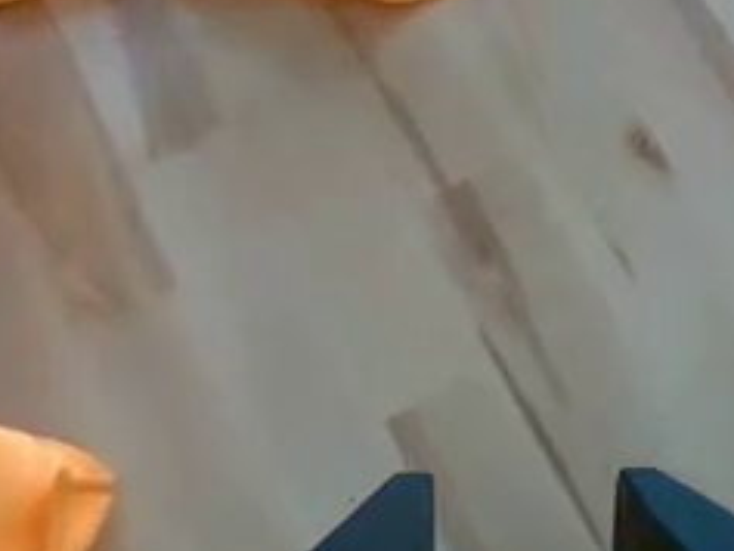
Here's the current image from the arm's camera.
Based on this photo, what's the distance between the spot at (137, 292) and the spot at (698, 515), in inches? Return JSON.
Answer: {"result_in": 12.3}
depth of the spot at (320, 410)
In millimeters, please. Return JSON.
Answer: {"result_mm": 352}
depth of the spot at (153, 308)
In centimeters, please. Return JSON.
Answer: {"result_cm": 37.5}
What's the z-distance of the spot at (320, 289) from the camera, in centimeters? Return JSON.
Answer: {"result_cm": 36.6}
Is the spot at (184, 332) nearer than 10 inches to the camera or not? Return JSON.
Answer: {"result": false}
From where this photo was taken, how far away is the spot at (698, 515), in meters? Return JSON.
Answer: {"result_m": 0.088}
